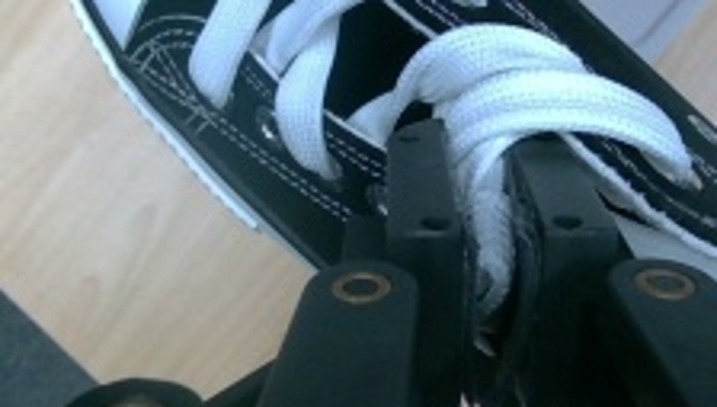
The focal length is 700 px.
Find how much deeper the point at (x=40, y=17) is than the point at (x=225, y=27) in this image. A rough figure will do.
23 centimetres.
Which of the point at (x=289, y=306) and the point at (x=376, y=171) is the camera farther from?
The point at (x=289, y=306).
What's the depth to the point at (x=225, y=245)? A rough figure will do.
37 centimetres.
Depth estimate for the point at (x=68, y=219), please. A rough figure will do.
38 centimetres.
Estimate the distance between the camera and the point at (x=152, y=341). A rough figure will do.
38 centimetres.
